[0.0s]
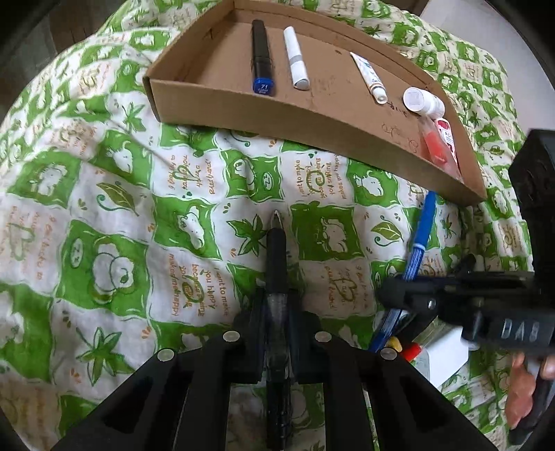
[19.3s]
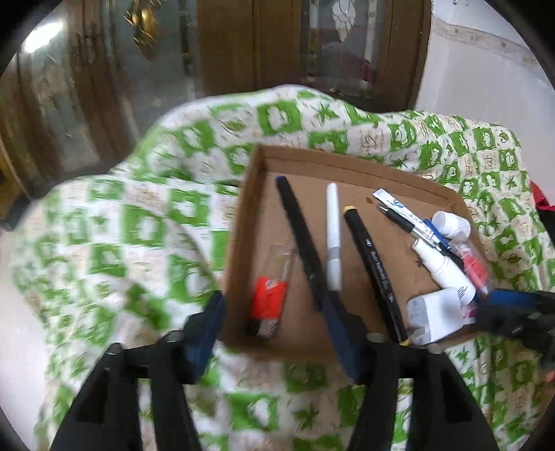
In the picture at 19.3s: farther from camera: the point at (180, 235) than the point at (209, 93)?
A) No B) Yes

A

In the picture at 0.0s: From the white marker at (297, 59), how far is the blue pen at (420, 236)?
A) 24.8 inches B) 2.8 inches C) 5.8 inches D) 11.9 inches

C

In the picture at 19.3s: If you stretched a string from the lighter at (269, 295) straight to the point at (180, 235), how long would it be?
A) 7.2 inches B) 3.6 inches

B

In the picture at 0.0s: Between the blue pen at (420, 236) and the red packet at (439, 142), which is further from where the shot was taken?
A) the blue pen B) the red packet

B

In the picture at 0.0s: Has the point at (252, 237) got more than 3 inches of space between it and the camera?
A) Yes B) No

A

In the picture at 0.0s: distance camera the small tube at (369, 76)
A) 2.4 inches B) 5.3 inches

B

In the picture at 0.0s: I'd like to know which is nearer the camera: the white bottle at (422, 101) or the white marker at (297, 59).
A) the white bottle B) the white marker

B

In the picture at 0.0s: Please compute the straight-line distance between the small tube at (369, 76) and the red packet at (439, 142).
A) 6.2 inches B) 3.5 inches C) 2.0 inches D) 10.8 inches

B

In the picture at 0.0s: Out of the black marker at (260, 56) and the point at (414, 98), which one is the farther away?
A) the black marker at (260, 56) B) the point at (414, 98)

B

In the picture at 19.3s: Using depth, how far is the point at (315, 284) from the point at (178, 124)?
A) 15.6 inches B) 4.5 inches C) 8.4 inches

C

